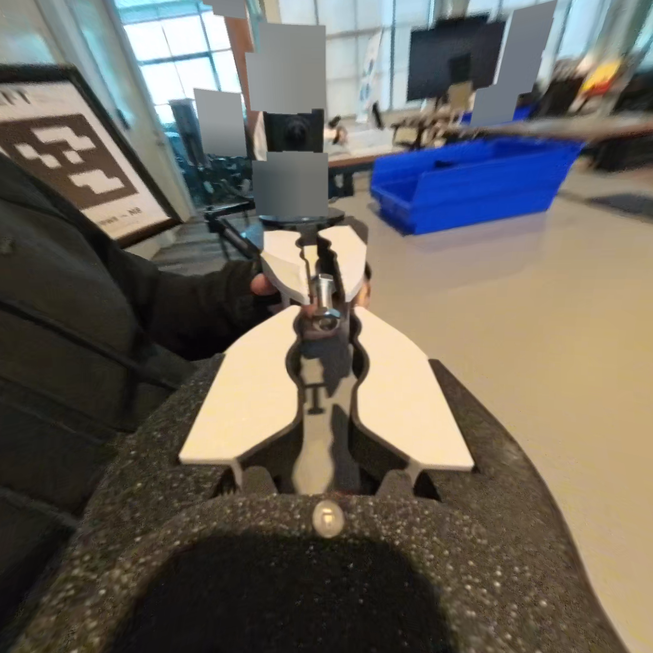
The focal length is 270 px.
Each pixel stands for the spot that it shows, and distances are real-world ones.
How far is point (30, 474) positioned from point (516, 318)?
37.6 centimetres

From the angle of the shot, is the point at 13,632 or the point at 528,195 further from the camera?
the point at 528,195

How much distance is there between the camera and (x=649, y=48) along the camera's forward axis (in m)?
4.043

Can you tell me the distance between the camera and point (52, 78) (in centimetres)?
48.6

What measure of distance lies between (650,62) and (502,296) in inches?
231.60

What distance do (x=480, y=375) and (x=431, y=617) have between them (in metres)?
0.231

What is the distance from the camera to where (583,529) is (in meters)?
0.149

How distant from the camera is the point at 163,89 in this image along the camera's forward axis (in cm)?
478.8

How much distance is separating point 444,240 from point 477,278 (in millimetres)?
130

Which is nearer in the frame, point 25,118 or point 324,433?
point 324,433

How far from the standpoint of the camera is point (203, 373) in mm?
84

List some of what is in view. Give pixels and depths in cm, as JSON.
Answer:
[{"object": "nut", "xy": [327, 321], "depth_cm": 13.9}]

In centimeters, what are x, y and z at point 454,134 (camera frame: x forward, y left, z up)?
(316.6, -148.4, 222.3)

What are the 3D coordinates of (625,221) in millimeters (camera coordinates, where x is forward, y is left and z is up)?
(431, -471, 165)

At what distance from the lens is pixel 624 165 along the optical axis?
2.171m

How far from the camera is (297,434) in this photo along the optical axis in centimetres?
7.4

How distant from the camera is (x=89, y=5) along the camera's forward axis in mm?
2464

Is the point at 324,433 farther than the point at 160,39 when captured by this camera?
No
